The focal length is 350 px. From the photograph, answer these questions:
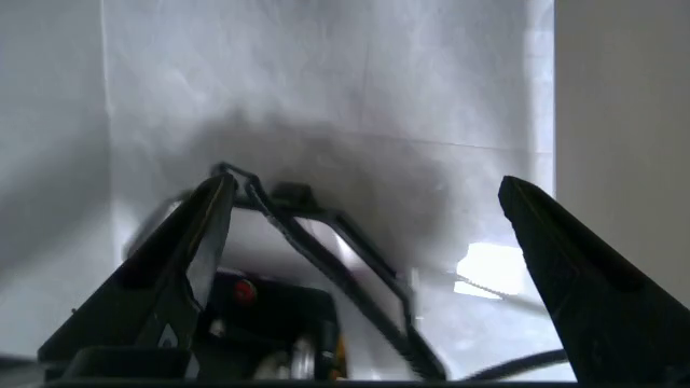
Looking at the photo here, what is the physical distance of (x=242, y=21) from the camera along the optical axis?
683 mm

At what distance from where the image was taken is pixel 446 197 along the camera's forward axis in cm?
65.8

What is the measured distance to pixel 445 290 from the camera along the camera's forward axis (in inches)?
27.16

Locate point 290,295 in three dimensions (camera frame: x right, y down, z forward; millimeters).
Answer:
(-75, 146, 503)

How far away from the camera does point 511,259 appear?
25.60 inches

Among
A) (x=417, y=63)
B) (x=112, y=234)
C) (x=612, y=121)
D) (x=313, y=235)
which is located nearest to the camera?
(x=612, y=121)

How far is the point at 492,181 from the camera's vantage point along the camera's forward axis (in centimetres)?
63.8

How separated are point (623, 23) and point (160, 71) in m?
0.767

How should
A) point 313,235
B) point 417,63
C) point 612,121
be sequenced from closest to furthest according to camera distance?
point 612,121 < point 313,235 < point 417,63

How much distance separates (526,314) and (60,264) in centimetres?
93.1

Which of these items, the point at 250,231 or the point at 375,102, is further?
the point at 375,102

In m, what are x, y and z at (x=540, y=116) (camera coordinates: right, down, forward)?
(0.339, -0.132, 0.605)

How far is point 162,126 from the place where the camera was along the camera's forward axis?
75.5cm

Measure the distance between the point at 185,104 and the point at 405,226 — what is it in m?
0.517

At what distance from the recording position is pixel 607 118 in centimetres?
35.3

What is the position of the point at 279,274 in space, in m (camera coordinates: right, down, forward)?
(-0.092, 0.116, 0.507)

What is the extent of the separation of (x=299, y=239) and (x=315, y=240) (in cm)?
2.1

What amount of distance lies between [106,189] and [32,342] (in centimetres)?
33.1

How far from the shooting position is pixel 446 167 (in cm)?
65.0

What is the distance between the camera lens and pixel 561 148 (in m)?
0.470

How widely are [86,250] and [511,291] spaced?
89.2cm

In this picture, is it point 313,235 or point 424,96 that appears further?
point 424,96

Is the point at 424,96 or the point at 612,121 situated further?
the point at 424,96
